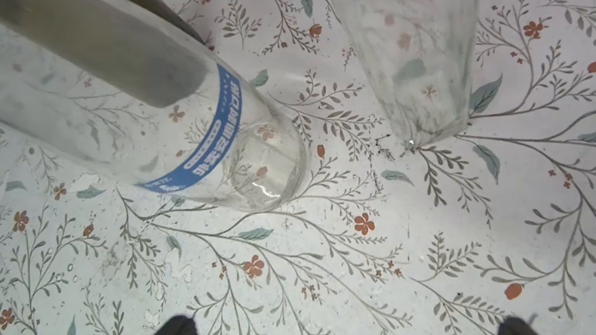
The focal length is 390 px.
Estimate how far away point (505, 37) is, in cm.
29.6
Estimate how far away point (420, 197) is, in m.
0.28
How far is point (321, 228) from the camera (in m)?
0.29
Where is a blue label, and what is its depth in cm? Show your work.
Position in the image: (210, 132)
Edge pixels: (168, 192), (239, 84)
Apparent size = sqrt((239 - 168)^2 + (192 - 84)^2) = 129 px
True size: about 6.3 cm
Distance from the camera = focal length * true size / apparent size = 390 * 6.3 / 129 = 19.0 cm
